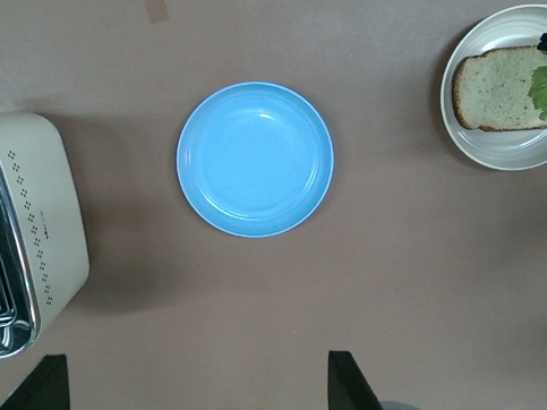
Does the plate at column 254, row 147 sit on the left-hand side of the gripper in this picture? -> no
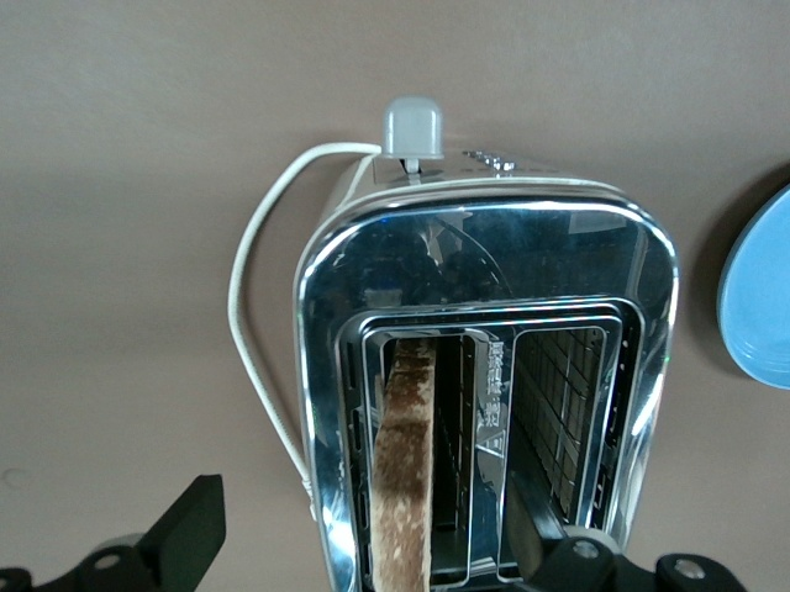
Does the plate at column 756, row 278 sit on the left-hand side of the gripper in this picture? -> no
